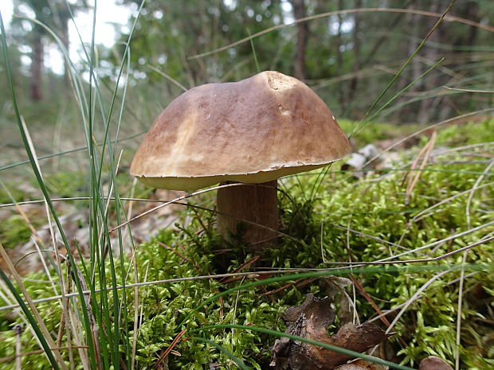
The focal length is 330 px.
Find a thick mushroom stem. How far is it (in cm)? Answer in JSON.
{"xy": [250, 212], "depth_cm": 20.3}
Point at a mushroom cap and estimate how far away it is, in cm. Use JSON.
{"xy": [240, 134], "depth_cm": 15.4}
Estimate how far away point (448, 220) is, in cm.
22.9
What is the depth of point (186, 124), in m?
0.164
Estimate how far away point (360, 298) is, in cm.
19.5
